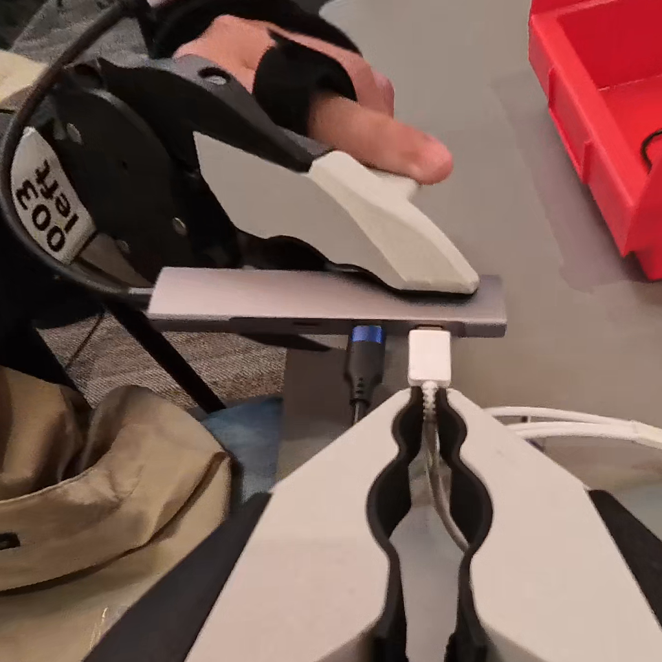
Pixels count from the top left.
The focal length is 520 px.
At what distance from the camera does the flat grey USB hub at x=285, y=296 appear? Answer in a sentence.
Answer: The flat grey USB hub at x=285, y=296 lies at roughly 16.5 centimetres from the camera.
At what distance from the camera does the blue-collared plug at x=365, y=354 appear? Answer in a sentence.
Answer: The blue-collared plug at x=365, y=354 lies at roughly 15.3 centimetres from the camera.
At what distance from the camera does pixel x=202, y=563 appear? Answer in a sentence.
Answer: Pixel x=202, y=563 lies at roughly 8.0 centimetres from the camera.
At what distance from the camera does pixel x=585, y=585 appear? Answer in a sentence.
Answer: Pixel x=585, y=585 lies at roughly 6.4 centimetres from the camera.
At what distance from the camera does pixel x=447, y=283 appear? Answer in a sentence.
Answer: Pixel x=447, y=283 lies at roughly 15.7 centimetres from the camera.
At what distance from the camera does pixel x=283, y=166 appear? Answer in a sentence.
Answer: Pixel x=283, y=166 lies at roughly 16.5 centimetres from the camera.
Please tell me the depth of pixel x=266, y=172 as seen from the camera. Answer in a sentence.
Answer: The photo places pixel x=266, y=172 at a depth of 17.0 centimetres.
